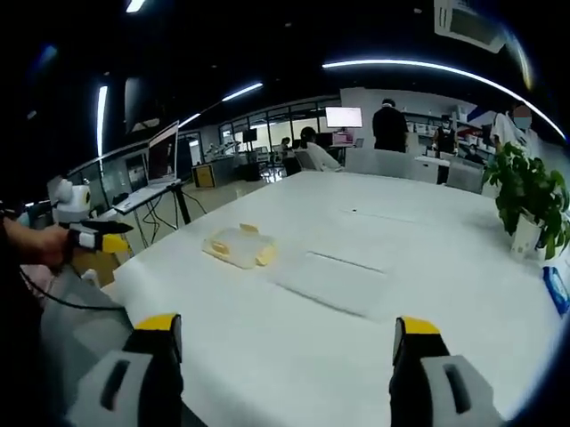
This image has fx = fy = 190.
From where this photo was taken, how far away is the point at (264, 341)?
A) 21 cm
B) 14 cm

A) 21 cm

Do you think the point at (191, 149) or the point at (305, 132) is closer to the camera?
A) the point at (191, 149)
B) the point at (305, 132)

B) the point at (305, 132)

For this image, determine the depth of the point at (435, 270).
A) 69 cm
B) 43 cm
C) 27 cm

C) 27 cm

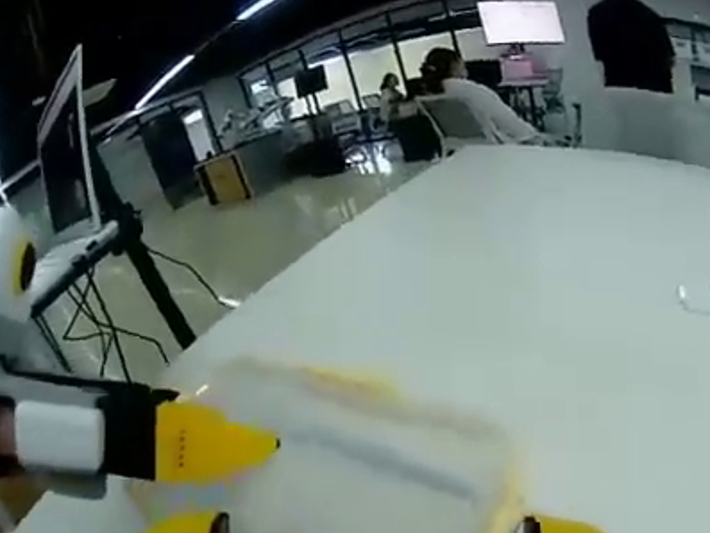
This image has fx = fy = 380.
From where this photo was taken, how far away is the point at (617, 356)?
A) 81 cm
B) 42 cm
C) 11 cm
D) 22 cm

D) 22 cm

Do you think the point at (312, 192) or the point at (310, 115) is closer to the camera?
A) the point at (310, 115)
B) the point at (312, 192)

B) the point at (312, 192)

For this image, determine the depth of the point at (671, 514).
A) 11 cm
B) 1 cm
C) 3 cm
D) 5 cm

A) 11 cm

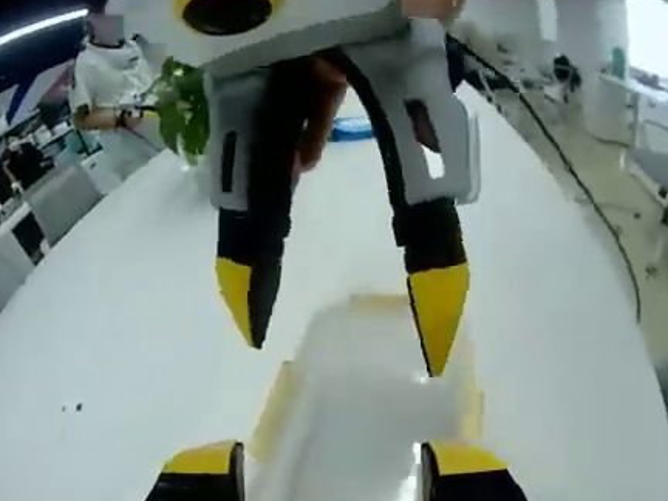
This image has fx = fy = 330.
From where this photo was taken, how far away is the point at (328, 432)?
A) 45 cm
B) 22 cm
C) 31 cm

B) 22 cm

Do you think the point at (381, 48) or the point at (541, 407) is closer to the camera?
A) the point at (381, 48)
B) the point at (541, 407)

A) the point at (381, 48)

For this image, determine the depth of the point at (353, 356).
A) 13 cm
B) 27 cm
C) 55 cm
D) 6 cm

B) 27 cm

